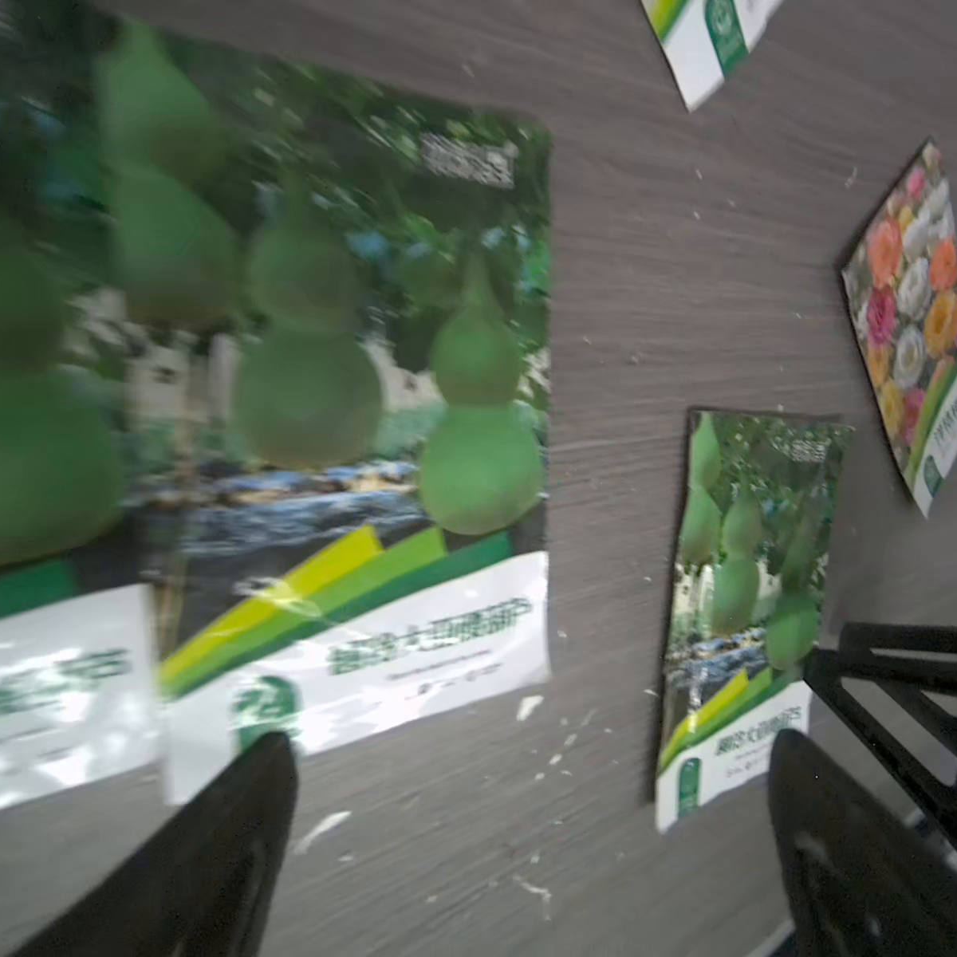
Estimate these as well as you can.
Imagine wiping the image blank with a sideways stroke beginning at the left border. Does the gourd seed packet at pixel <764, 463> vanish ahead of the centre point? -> no
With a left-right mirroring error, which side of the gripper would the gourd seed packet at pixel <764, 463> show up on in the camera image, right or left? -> left
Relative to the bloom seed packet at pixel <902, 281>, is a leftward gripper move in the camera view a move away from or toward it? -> away from
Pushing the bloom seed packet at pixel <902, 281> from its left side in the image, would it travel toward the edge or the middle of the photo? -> the edge
